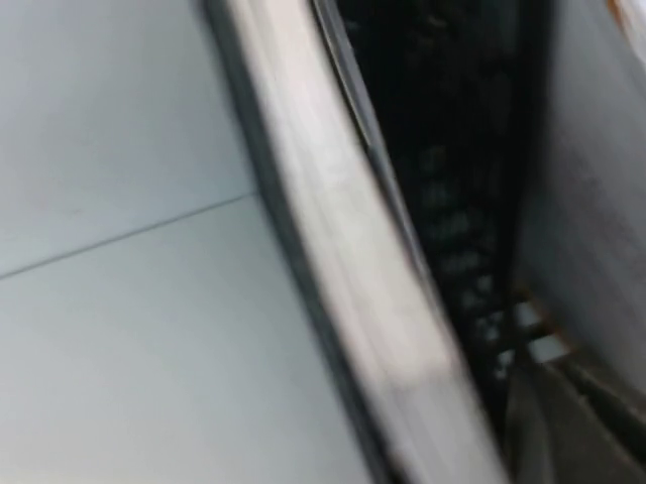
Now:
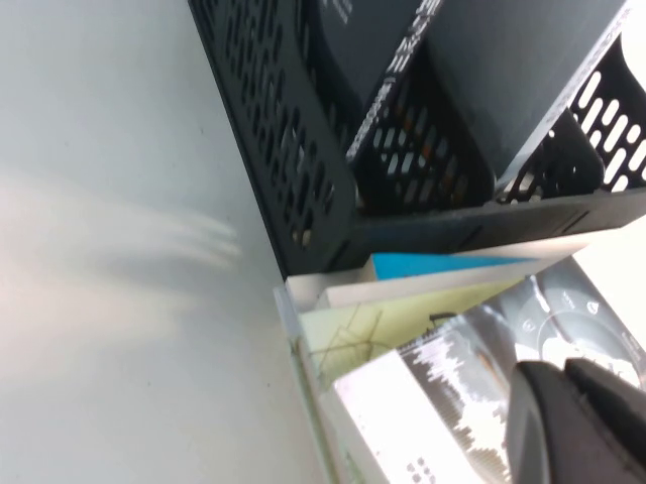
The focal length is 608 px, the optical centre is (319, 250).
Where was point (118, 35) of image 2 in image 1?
[199, 237]
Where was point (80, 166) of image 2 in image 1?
[180, 427]
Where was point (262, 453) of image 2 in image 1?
out of view
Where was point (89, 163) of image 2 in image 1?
[188, 420]
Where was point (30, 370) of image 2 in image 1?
out of view
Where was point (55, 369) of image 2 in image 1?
out of view
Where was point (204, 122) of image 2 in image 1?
[295, 326]
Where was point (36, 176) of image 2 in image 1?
[143, 452]
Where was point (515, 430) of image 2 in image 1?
on the gripper
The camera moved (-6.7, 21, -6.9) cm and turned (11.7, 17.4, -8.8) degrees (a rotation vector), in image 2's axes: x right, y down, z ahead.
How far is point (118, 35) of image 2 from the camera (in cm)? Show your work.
Same point in image 1: (199, 237)
Lens distortion: small
Without the rotation = (199, 237) rotated by (-11.7, -17.4, 8.8) degrees = (-22, 332)
Disparity in y = 332 − 35 = 297 px
Pixels from centre = 332 − 250 = 82 px
Depth = (focal length × move down − pixels from centre × move ahead) ÷ disparity = (608 × 21 − 82 × (-6.9)) ÷ 297 = (12768 − (-565.8)) ÷ 297 = 13333.8 ÷ 297 = 44.9 cm
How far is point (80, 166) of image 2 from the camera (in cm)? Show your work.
Same point in image 1: (180, 427)
Lens distortion: small
Without the rotation = (180, 427) rotated by (-11.7, -17.4, 8.8) degrees = (-105, 564)
Disparity in y = 564 − 166 = 398 px
Pixels from centre = 564 − 250 = 314 px
Depth = (focal length × move down − pixels from centre × move ahead) ÷ disparity = (608 × 21 − 314 × (-6.9)) ÷ 398 = (12768 − (-2166.6)) ÷ 398 = 14934.6 ÷ 398 = 37.5 cm
